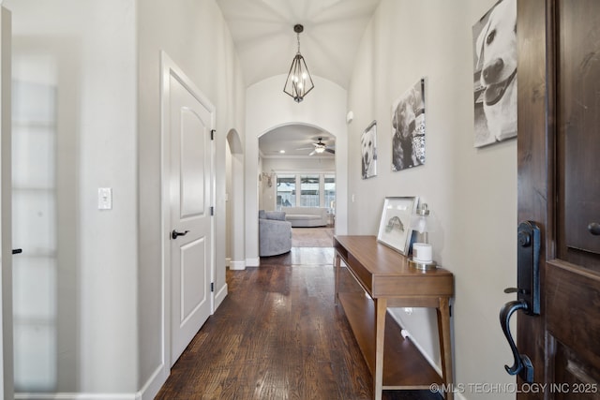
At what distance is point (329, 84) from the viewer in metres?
4.46

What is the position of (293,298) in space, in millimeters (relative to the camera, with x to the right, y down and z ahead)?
(-72, 1159, 3029)

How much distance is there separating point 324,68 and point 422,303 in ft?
12.6

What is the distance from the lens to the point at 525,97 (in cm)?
58

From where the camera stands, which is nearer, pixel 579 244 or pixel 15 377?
pixel 579 244

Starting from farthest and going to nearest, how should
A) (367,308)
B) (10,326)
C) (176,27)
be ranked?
(367,308) → (176,27) → (10,326)

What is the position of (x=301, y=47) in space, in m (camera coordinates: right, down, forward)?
(0.02, -2.18, 3.67)

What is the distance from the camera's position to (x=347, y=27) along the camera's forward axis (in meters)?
3.21

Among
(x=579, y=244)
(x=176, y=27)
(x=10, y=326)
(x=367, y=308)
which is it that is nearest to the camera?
(x=579, y=244)

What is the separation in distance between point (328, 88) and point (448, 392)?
4295mm

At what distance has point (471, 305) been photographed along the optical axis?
129cm

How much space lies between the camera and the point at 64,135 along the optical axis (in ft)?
4.72

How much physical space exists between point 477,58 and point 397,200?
1121mm

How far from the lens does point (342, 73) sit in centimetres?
411

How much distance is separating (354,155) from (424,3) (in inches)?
89.1

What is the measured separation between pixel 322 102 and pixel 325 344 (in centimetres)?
372

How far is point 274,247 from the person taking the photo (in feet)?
16.6

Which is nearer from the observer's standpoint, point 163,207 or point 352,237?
point 163,207

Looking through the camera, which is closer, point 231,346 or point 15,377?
point 15,377

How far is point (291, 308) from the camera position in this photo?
2750 millimetres

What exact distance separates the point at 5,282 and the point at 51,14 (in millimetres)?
1442

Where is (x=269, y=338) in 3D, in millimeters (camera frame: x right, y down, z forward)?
(-256, 1168, 2166)

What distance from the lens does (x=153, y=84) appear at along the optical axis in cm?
160
